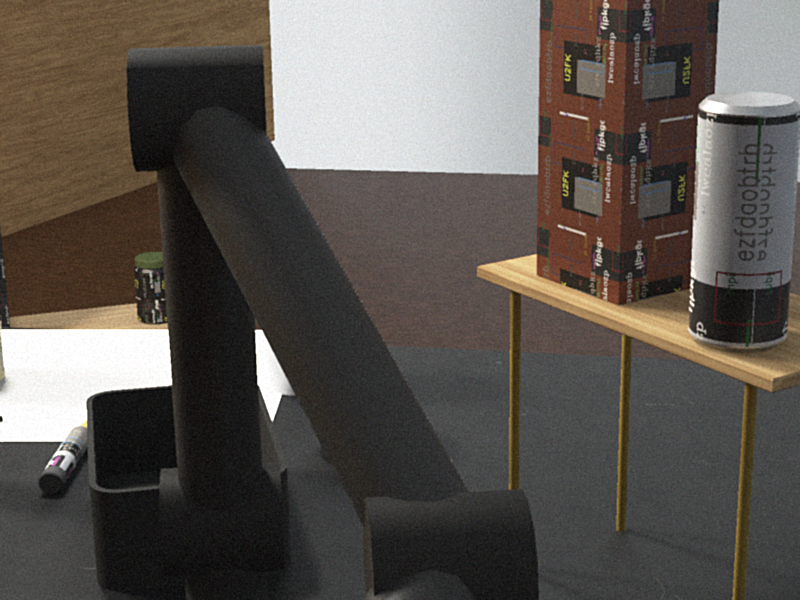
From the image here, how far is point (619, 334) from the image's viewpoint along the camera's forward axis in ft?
13.05

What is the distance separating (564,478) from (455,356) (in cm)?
29.4

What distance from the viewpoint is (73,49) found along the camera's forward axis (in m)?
5.25

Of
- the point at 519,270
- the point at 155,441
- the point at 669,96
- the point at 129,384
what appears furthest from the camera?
the point at 129,384

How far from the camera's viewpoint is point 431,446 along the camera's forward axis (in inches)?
25.34

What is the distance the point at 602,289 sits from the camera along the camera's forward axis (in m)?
0.91

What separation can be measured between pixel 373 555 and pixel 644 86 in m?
0.38

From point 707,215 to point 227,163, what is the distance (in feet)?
0.85

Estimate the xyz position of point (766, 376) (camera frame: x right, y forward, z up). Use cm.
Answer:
(18.9, 77.9, -3.9)

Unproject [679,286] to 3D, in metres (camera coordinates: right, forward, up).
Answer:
(0.170, 0.920, 0.008)

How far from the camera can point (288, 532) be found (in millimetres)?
1028

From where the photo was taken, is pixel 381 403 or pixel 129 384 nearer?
pixel 381 403

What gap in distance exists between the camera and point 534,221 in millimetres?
5124

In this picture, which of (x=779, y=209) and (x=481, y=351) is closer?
(x=779, y=209)

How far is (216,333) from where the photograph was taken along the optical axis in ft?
2.57

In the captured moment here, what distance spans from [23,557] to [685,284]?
0.49 m

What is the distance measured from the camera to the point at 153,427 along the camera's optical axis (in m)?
1.17

